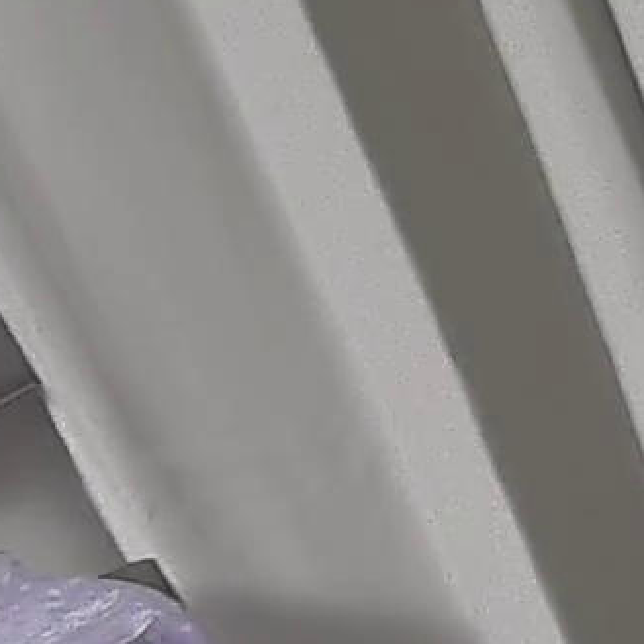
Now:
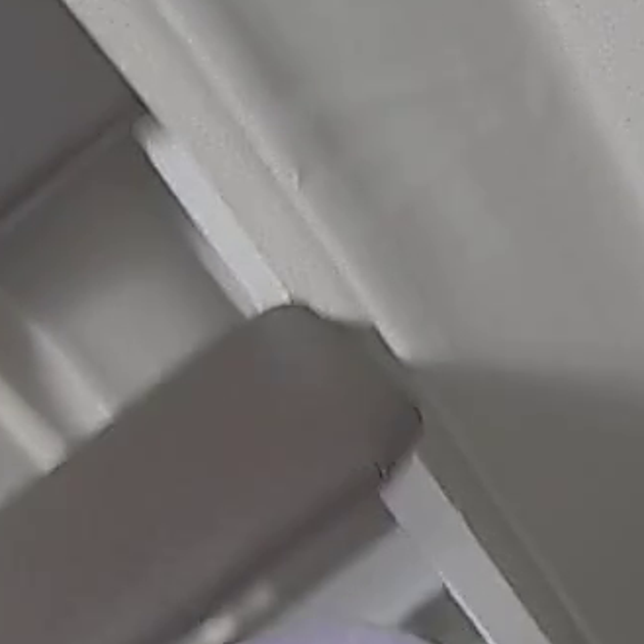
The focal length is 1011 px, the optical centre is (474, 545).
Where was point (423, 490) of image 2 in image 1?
out of view
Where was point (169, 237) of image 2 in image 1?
[62, 474]
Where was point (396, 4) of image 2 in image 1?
[243, 385]
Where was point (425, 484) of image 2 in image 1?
out of view
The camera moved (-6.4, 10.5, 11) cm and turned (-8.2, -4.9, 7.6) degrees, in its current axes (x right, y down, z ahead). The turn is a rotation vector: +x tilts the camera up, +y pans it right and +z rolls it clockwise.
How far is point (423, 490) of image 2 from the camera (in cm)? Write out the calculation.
Same point in image 1: out of view, so can't triangulate
Depth by eye ≈ 46.8 cm
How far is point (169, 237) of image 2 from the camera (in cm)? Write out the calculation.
Same point in image 1: (62, 474)
Lens distortion: too large to triangulate
Depth by eye ≈ 77.1 cm
